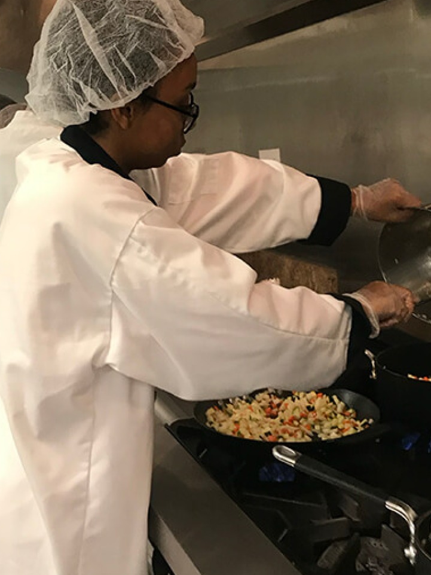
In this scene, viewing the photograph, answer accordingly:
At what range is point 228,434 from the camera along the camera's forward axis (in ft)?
3.74

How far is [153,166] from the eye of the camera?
1.07 metres

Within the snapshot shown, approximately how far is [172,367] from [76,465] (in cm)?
17

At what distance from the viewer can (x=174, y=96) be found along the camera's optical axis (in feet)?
3.33

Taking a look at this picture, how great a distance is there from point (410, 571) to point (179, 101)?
63 centimetres

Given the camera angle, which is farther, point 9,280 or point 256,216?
point 256,216

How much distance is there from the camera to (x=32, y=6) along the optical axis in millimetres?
2625

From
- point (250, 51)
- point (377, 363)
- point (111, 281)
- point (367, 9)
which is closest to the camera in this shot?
point (111, 281)

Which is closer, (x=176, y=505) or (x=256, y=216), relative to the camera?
(x=176, y=505)

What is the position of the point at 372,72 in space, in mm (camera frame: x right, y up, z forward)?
(310, 427, 1533)

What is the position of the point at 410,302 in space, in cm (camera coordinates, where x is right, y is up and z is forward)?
(25, -2, 101)

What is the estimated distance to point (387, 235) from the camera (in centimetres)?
137

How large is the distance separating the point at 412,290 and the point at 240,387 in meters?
0.48

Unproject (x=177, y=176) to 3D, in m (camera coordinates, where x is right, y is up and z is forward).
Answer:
(-0.06, 0.19, 1.29)

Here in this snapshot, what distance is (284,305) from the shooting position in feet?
3.05

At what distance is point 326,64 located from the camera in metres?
1.68

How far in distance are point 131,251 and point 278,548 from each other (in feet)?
1.24

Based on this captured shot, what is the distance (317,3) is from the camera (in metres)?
1.61

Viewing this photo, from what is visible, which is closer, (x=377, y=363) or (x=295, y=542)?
(x=295, y=542)

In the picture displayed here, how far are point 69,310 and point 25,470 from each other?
202 millimetres

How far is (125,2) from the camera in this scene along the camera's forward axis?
0.97 m

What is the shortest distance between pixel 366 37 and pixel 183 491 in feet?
3.17

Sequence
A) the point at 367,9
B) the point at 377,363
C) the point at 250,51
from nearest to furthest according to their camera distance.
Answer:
the point at 377,363 < the point at 367,9 < the point at 250,51
